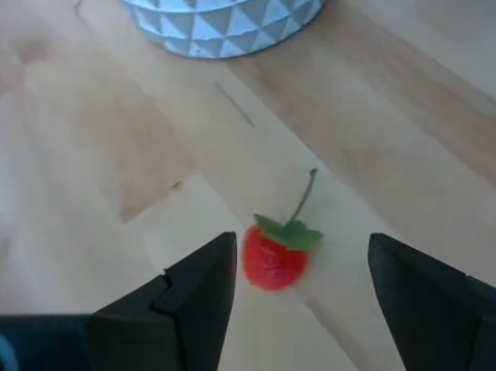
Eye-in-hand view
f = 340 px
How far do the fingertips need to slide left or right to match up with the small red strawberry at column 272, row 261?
Around 1.0 centimetres to the left.
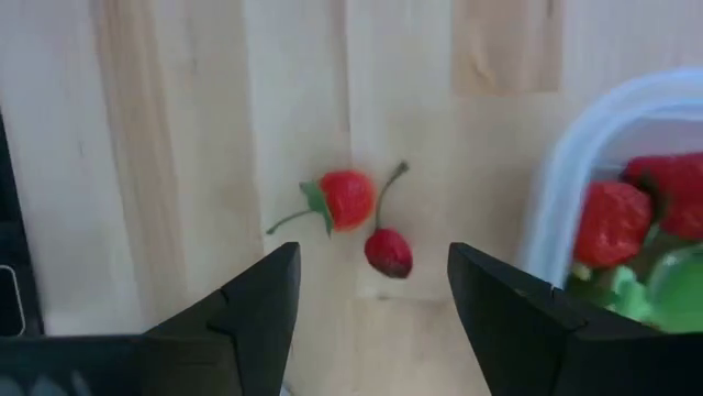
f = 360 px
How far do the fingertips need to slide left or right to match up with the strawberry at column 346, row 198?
Around 1.2 centimetres to the left.
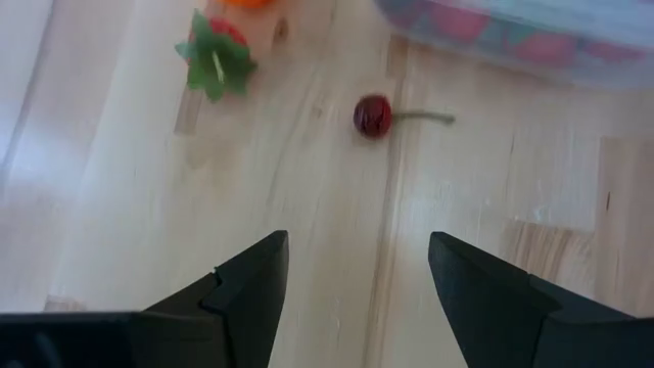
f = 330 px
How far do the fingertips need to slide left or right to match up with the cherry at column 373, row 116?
Around 1.1 centimetres to the right.
